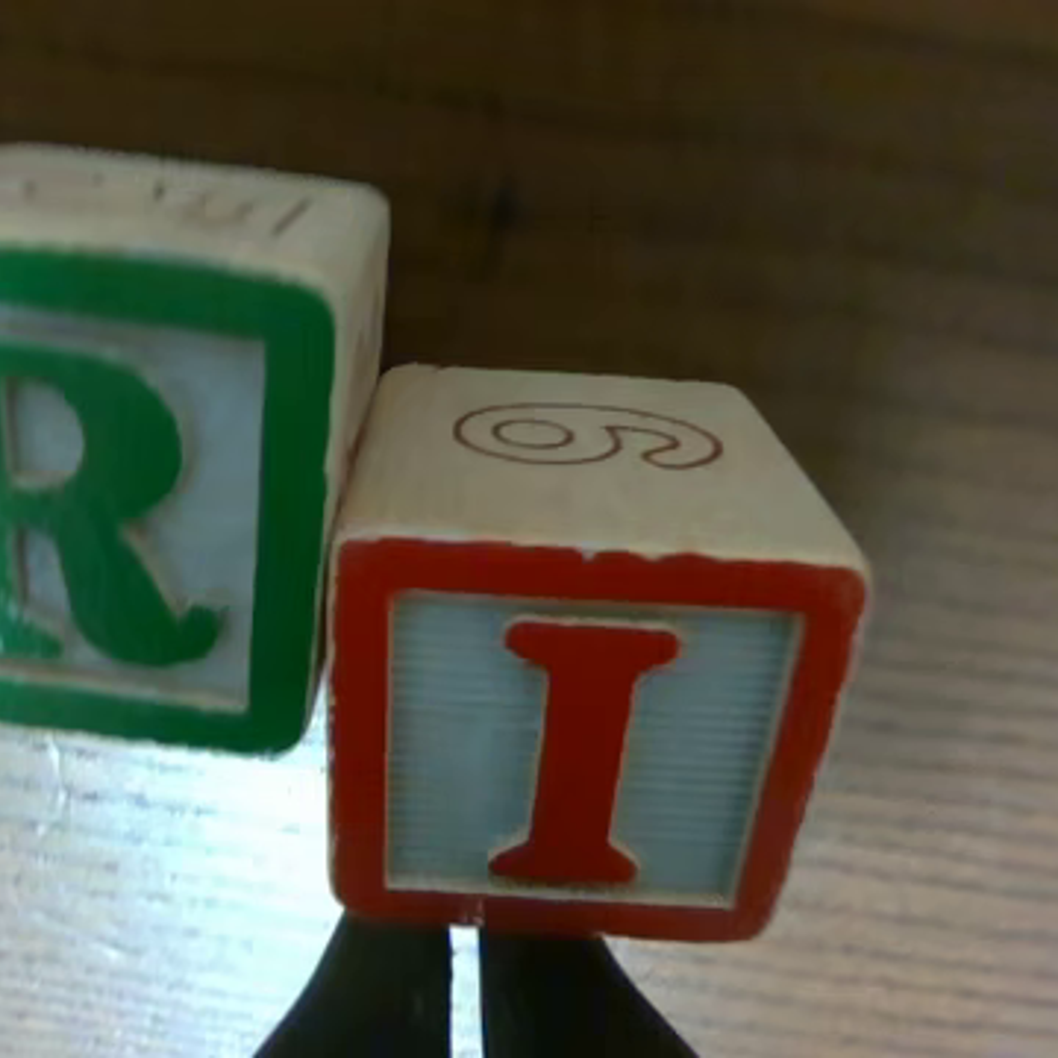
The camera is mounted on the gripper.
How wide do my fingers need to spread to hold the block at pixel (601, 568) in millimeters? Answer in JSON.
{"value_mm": 29}

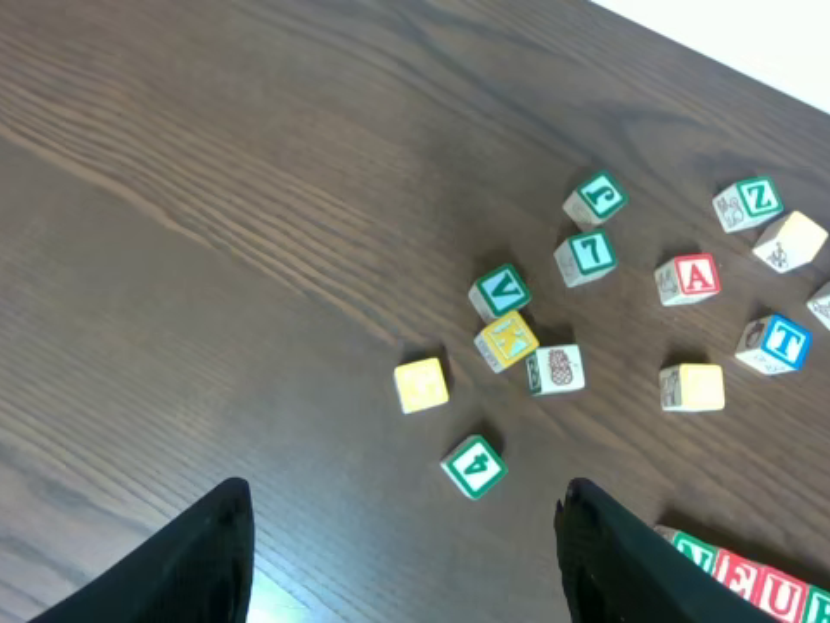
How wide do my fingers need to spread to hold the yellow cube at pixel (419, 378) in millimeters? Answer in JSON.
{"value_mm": 31}

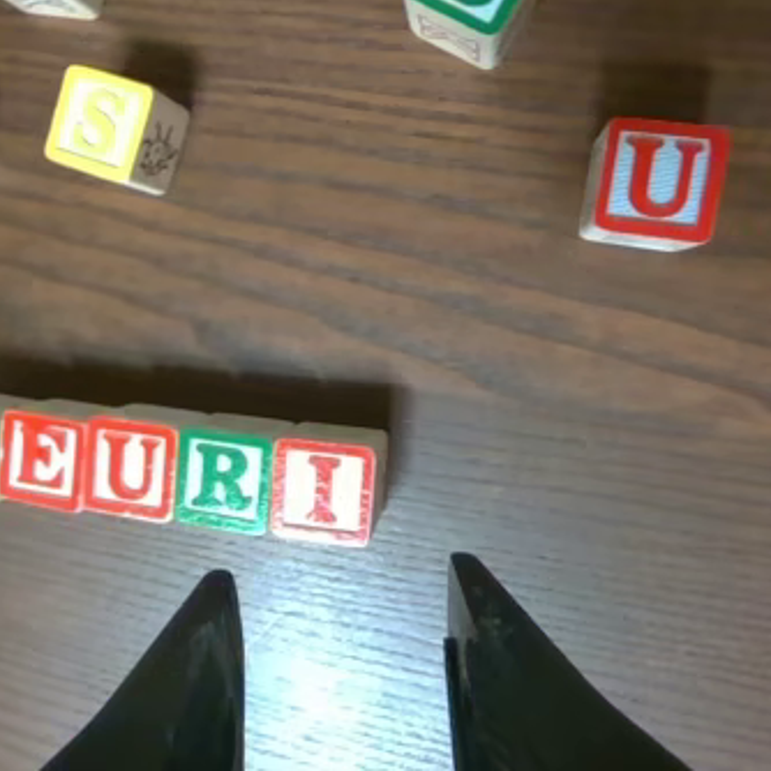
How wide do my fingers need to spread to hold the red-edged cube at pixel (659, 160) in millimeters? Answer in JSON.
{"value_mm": 33}

